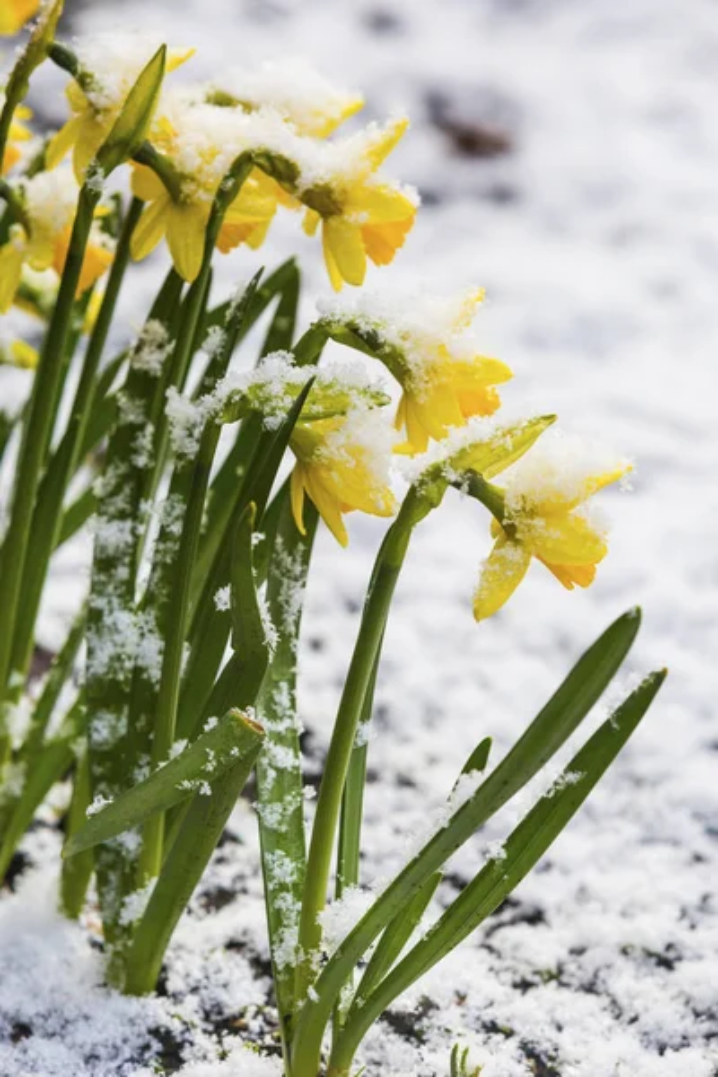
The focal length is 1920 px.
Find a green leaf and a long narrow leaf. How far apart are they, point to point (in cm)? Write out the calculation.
Green leaf: pixel (471, 819), depth ≈ 52.7 cm
Long narrow leaf: pixel (508, 866), depth ≈ 56.5 cm
Offset in the image plane ≈ 2.3 cm
Depth offset = 56.5 - 52.7 = 3.8 cm
Straight-line distance = √(offset in the image plane² + depth offset²) = √(2.3² + 3.8²) = 4.4 cm
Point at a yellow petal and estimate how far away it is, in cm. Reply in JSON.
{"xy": [499, 577], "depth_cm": 53.4}
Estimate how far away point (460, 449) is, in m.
0.540
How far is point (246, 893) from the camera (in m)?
0.762
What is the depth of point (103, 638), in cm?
64.3
